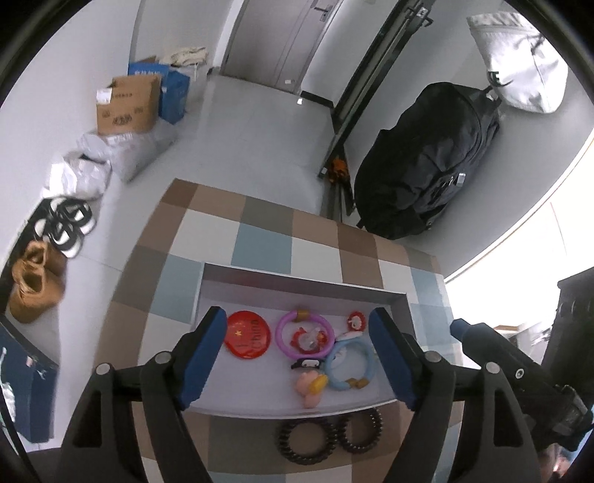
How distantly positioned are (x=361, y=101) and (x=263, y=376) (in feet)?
3.23

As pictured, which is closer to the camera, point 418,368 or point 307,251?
point 418,368

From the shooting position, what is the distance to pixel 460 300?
47.8 cm

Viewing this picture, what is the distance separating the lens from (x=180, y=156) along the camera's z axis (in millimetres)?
871

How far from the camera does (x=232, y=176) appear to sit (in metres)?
0.92

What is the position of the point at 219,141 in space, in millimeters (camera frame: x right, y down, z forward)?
(-396, -576, 1031)

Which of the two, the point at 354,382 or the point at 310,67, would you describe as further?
the point at 310,67

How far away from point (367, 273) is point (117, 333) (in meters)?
0.28

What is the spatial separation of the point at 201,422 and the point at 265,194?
885 millimetres

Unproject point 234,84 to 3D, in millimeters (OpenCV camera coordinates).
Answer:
(-560, -1534, 1617)

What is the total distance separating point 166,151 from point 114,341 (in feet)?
3.31

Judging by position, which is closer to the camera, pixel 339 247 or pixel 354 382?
pixel 354 382

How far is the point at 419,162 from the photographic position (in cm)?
39.1

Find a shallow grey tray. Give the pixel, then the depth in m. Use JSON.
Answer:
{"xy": [297, 288], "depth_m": 0.177}

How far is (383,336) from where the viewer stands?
0.09 m

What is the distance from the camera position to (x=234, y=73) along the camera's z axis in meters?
1.70

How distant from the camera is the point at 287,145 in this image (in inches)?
48.54

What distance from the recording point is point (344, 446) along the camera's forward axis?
0.15m
